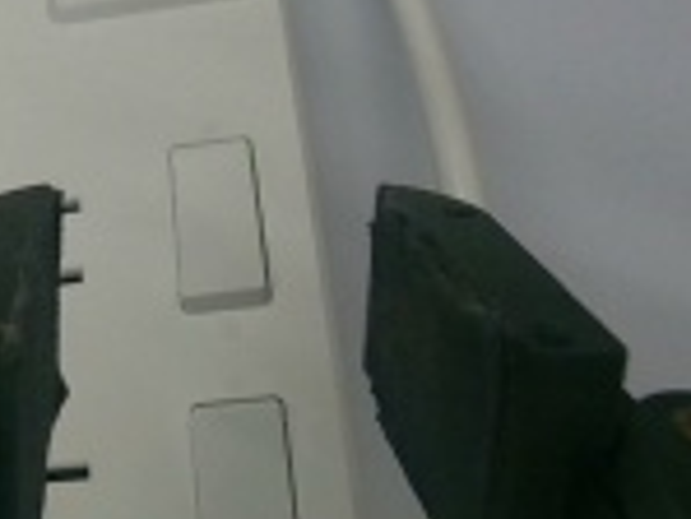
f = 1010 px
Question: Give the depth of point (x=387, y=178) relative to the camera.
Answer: The distance from the camera to point (x=387, y=178) is 193mm.

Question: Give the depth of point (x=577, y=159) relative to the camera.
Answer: The distance from the camera to point (x=577, y=159) is 195mm.

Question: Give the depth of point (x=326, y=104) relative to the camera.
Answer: The distance from the camera to point (x=326, y=104) is 199mm.

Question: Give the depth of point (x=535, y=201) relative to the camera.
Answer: The distance from the camera to point (x=535, y=201) is 192mm.

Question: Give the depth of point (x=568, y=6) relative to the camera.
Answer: The distance from the camera to point (x=568, y=6) is 208mm.

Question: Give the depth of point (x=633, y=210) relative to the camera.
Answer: The distance from the camera to point (x=633, y=210) is 191mm.

